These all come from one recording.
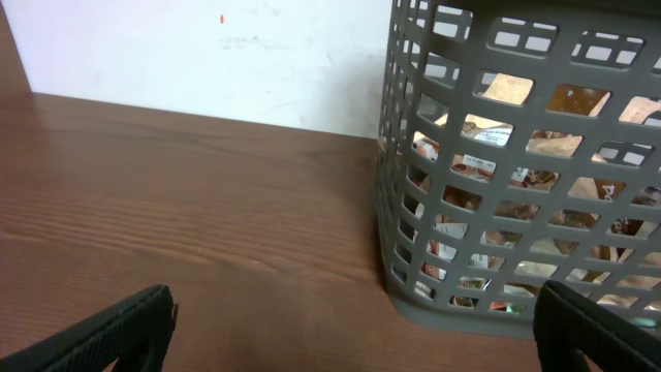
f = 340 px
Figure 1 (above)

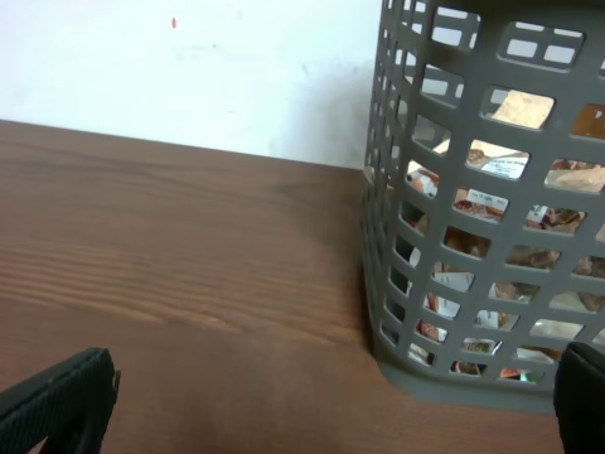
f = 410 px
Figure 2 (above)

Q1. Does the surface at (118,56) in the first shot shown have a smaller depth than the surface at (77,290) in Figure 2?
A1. no

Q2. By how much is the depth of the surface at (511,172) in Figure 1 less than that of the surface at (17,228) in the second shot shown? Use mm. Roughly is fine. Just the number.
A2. 214

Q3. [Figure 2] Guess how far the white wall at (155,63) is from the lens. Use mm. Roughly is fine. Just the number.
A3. 560

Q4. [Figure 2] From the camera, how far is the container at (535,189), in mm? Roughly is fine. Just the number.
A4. 175

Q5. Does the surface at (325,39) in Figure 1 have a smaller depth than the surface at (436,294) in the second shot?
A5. no

